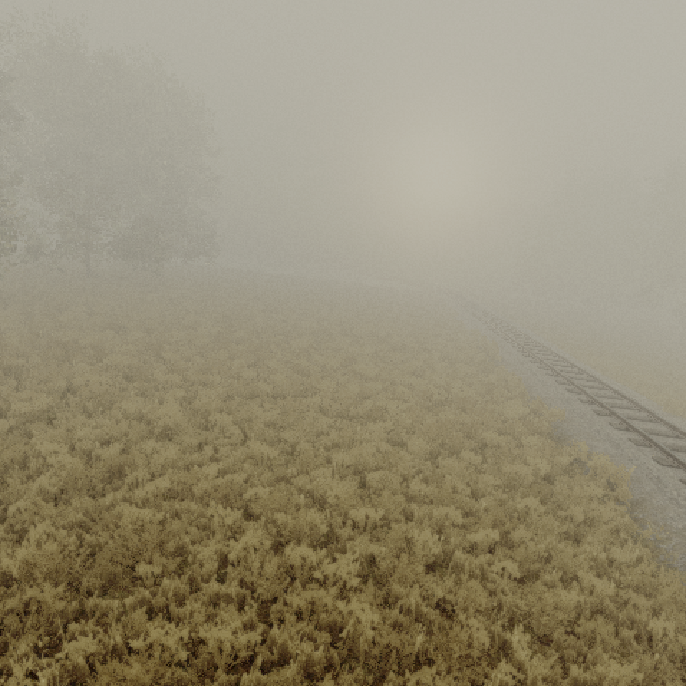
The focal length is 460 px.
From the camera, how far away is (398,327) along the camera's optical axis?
94.1 feet

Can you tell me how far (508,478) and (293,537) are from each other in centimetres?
534

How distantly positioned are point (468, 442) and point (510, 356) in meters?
13.2

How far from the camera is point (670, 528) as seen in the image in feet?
28.1

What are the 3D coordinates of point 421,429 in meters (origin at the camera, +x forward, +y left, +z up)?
(11.98, -2.07, -2.31)

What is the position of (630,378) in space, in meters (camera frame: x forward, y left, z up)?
(21.95, -14.10, -1.74)

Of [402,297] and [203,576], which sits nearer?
[203,576]

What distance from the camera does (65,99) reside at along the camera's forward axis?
2830cm

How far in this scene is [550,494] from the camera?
9302mm

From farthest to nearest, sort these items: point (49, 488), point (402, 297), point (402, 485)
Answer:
point (402, 297), point (402, 485), point (49, 488)

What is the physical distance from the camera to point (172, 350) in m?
17.5

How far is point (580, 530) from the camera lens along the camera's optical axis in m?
8.67

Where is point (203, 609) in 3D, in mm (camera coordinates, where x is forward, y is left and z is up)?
(5644, 1726, -3302)

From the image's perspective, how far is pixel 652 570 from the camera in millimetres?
7801

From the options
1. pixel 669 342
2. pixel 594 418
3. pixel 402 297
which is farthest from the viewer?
pixel 402 297

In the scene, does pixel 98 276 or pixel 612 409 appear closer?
pixel 612 409

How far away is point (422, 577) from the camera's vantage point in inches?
271

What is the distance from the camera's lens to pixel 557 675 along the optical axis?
17.4 ft
